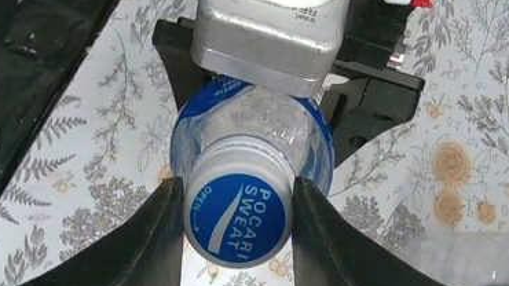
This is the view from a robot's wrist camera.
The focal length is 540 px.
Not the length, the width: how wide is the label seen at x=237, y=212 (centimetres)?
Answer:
2.5 cm.
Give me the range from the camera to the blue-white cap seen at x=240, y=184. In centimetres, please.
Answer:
13.7 cm.
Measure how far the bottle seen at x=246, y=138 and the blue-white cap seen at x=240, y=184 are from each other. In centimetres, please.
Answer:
1.8 cm.
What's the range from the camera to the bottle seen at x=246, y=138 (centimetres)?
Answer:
15.1 cm.
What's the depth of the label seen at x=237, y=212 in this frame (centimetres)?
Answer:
13.8 cm.
